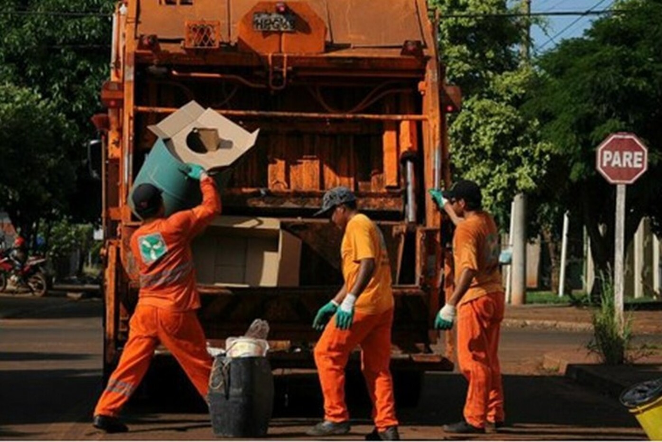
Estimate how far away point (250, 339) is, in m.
10.469
